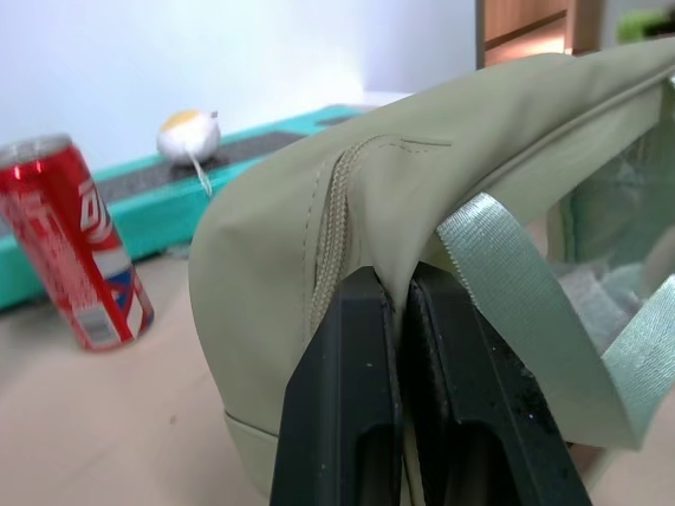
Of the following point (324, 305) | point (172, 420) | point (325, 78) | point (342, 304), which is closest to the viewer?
point (342, 304)

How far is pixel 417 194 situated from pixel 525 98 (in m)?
0.044

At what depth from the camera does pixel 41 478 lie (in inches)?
9.42

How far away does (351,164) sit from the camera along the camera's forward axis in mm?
105

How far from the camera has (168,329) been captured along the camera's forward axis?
33.8cm

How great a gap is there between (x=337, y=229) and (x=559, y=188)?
0.193 ft

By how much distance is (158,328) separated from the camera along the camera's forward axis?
34.2cm

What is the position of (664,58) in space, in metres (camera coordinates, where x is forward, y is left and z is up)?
(0.145, -0.106, 0.063)

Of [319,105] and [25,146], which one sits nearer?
[25,146]

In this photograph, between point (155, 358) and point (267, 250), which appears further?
point (155, 358)

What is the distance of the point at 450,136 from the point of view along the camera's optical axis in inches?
4.27

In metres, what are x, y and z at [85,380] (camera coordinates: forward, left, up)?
(0.306, 0.165, -0.083)

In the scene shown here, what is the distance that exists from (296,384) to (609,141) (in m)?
0.114

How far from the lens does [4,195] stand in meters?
0.265

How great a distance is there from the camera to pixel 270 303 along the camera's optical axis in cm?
12.1

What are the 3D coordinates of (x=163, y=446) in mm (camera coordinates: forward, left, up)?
(243, 90, -101)

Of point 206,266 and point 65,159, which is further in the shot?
point 65,159

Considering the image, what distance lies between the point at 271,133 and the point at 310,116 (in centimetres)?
7.0

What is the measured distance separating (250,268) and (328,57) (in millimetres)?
732

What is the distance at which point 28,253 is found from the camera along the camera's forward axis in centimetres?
28.4

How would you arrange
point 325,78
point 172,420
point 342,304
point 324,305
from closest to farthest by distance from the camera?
point 342,304
point 324,305
point 172,420
point 325,78

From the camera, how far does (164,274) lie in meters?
0.402

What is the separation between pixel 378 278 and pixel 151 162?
461 millimetres
